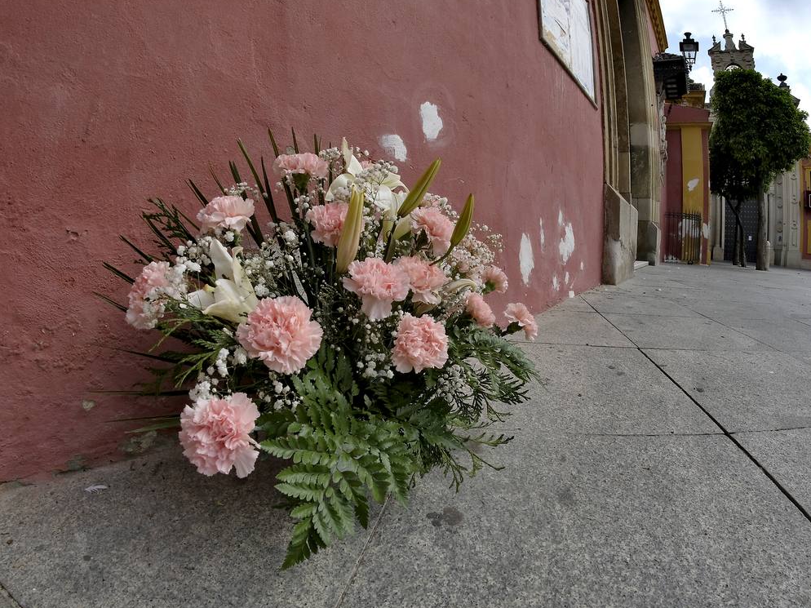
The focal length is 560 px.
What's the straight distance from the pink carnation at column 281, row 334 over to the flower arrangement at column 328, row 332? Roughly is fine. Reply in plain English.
The distance is about 0.10 m.
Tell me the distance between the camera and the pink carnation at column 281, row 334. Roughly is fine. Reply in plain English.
Maybe 0.48 m.
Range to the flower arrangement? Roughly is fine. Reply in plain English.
Around 0.58 m.
